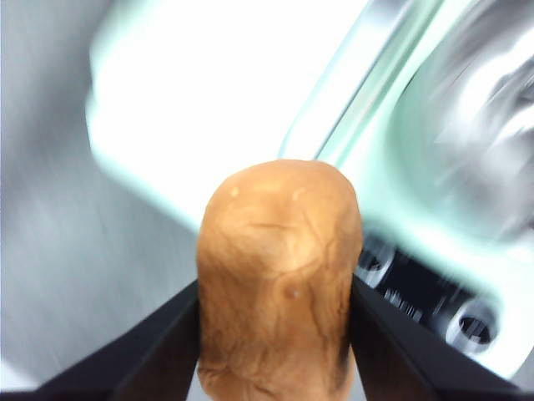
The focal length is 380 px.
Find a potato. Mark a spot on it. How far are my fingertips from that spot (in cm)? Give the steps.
Where the fingertips would meet: at (276, 289), depth ≈ 12.3 cm
Potato: at (279, 276), depth ≈ 9.3 cm
Ahead = object depth - fingertip depth = 9.3 - 12.3 = -3.0 cm
Right of the fingertips ≈ 0.1 cm
Down from the fingertips ≈ -1.0 cm
Total distance = √(ahead² + right² + down²) = √((-3.0)² + 0.1² + (-1.0)²) = 3.2 cm
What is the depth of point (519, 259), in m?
0.27
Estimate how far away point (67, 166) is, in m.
0.35
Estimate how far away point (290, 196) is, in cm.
9.7
